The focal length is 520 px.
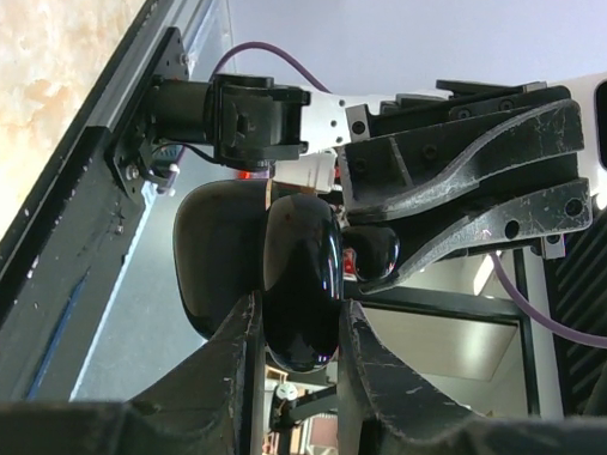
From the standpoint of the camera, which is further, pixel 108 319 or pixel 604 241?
pixel 604 241

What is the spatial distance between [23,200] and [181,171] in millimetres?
305

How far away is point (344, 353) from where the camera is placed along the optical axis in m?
0.11

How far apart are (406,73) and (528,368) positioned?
13.727ft

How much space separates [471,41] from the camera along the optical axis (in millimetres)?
760

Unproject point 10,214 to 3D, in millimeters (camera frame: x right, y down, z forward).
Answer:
(-188, -8, 329)

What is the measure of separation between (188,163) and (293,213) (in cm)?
56.3

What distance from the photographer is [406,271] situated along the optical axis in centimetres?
17.1

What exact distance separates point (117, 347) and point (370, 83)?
0.57 metres

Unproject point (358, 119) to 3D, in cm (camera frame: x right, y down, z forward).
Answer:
(2.5, -5.0, 24.1)

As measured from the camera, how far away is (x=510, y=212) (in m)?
0.21

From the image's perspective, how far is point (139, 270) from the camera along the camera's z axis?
54.4cm

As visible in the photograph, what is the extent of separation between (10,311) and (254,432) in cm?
29.0

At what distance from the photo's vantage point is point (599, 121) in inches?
9.28

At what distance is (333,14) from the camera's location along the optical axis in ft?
2.49

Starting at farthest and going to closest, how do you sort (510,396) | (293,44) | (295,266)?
(510,396), (293,44), (295,266)

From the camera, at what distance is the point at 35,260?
360mm

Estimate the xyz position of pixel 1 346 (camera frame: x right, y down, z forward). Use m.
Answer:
(-0.197, 0.078, 0.331)

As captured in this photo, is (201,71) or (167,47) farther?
(201,71)

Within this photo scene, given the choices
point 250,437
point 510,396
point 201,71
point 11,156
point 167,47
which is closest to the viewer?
point 250,437

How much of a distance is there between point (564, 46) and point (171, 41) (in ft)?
1.81

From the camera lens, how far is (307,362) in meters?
0.13

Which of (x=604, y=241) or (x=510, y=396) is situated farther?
(x=510, y=396)
